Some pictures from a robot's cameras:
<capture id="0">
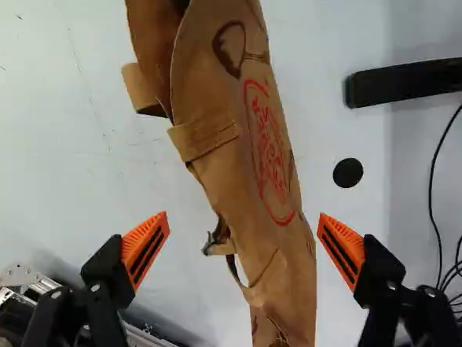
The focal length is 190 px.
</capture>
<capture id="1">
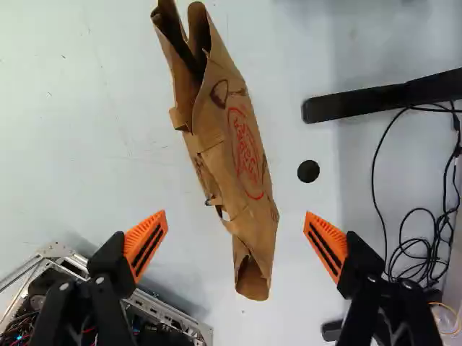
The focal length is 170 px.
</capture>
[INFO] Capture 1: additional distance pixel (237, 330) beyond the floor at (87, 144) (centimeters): 21
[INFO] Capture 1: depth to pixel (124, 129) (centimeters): 44
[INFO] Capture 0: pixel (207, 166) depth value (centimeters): 11
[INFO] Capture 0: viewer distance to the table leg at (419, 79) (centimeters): 34
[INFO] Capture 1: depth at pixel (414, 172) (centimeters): 59
